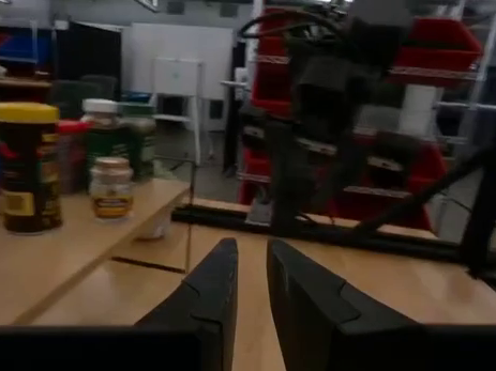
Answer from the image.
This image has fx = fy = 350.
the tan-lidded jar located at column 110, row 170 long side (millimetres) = 59
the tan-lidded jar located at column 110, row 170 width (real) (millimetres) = 39
